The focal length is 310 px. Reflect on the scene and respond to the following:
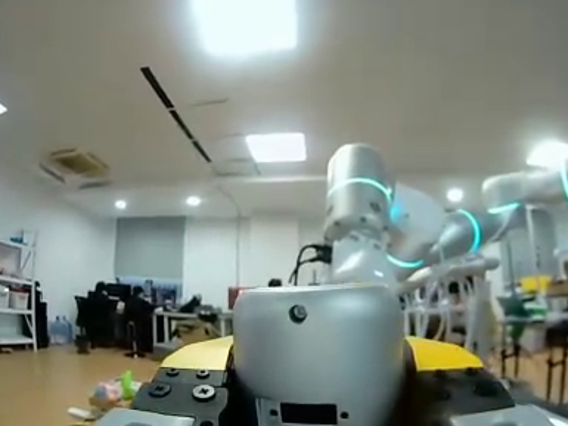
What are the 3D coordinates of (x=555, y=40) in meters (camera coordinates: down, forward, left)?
(-1.273, 1.343, -1.904)

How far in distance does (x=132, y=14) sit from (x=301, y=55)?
4.040 feet

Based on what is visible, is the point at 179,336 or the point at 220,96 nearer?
the point at 220,96

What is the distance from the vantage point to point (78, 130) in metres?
2.78

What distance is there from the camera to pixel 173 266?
16.238 feet

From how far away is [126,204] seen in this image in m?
4.88

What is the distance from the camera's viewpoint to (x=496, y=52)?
1674mm

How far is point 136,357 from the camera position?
4.01 meters

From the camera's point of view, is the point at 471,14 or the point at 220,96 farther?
the point at 220,96

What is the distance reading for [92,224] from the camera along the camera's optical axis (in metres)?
4.89

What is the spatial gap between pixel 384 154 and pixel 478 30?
2015 mm

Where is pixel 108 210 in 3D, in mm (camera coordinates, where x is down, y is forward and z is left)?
(-39, 5112, 3249)

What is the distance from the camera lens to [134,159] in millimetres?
3565

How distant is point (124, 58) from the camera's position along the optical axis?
191.1cm

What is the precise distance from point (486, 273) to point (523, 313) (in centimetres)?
48.7

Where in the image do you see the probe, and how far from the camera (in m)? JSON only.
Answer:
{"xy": [320, 409], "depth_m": 0.068}

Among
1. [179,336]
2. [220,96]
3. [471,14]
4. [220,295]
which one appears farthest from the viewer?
[220,295]

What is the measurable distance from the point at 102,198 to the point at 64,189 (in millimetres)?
712
